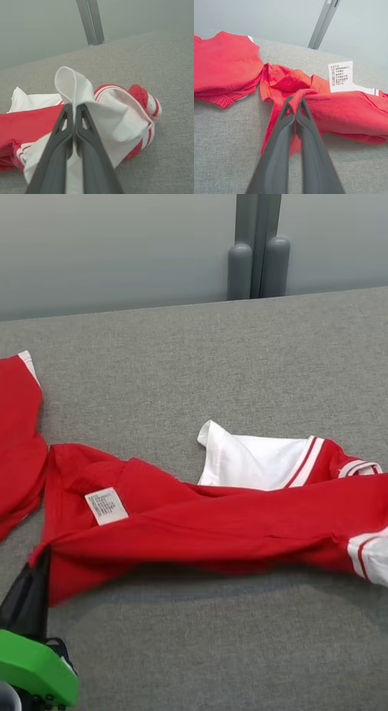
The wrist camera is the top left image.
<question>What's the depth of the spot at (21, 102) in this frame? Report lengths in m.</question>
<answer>It's about 0.295 m away.</answer>
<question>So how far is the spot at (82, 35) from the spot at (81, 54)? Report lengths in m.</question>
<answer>0.342 m</answer>
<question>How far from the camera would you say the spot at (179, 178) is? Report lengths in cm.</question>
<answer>Maybe 19.1 cm.</answer>
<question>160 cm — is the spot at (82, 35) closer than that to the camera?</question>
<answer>Yes.</answer>
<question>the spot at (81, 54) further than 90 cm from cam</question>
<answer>No.</answer>
